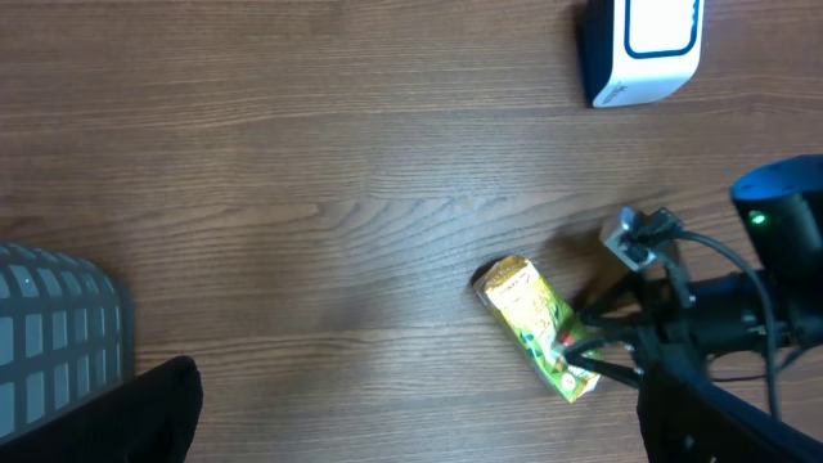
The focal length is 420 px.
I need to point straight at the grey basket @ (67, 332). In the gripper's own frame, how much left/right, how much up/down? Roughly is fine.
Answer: left 9 in, down 4 in
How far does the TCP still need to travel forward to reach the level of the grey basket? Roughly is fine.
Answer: around 6 in
